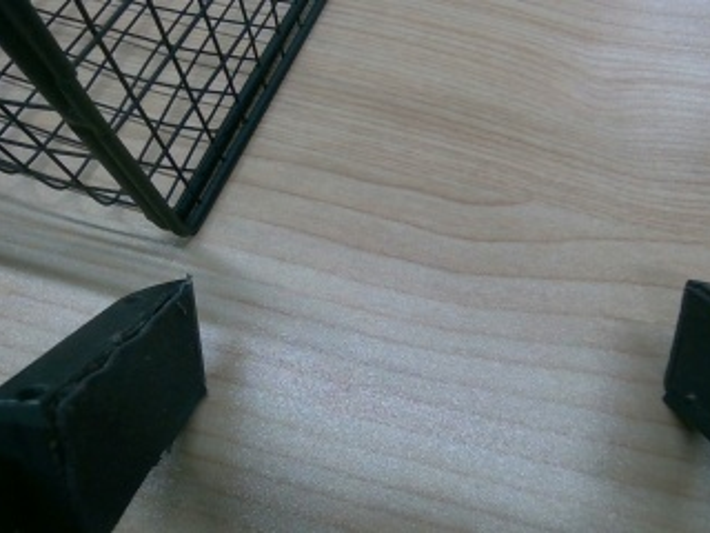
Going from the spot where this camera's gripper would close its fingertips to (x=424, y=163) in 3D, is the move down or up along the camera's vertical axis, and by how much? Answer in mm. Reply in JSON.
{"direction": "up", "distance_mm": 32}

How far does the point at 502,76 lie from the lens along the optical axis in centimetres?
13.1

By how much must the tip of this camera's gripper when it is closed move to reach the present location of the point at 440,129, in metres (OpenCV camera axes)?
(0.005, -0.042, 0.012)

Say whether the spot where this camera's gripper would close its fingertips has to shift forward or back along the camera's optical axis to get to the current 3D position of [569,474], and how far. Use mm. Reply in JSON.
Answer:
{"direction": "back", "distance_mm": 26}

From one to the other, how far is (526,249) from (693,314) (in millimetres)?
39

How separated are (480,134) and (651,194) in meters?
0.04

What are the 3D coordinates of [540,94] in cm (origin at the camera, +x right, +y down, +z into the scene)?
(5.0, -4.7, 12.7)

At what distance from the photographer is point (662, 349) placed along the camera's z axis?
9.4 centimetres

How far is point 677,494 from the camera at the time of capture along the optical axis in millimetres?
82

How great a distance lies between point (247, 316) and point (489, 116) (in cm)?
7.9

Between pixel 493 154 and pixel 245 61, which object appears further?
pixel 245 61

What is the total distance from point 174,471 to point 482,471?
0.06m

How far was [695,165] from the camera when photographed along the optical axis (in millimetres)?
113

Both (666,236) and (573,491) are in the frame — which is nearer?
(573,491)

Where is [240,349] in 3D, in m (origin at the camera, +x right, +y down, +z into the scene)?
(-0.023, 0.017, 0.101)

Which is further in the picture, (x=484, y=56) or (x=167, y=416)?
(x=484, y=56)

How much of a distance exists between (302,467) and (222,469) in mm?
15

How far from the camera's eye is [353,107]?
0.13 metres

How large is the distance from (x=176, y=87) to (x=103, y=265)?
0.177 ft

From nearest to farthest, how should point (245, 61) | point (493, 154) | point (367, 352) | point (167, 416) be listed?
point (167, 416) → point (367, 352) → point (493, 154) → point (245, 61)

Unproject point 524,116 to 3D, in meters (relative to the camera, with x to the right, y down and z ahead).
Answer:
(0.045, -0.040, 0.124)

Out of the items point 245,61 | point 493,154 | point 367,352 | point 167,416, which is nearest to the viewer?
point 167,416

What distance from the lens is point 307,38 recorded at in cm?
14.3

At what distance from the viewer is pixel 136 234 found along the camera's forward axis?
116 millimetres

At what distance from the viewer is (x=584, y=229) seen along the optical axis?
0.353 feet

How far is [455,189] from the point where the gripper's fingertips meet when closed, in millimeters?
26

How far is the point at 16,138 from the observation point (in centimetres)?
13.2
